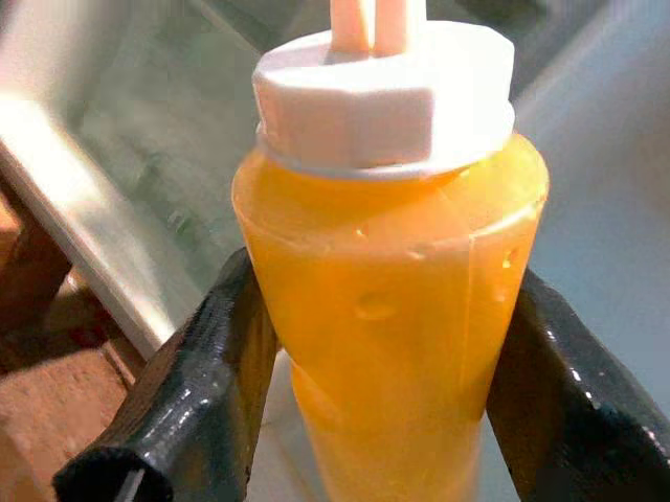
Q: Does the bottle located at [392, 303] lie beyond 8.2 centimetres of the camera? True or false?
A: False
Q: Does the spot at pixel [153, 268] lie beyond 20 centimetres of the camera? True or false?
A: True
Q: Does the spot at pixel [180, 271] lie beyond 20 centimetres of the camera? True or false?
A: True
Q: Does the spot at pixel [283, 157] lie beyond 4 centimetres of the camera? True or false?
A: True
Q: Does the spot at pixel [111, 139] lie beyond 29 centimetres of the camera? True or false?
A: True
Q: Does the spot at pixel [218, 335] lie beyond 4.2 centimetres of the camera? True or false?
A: True
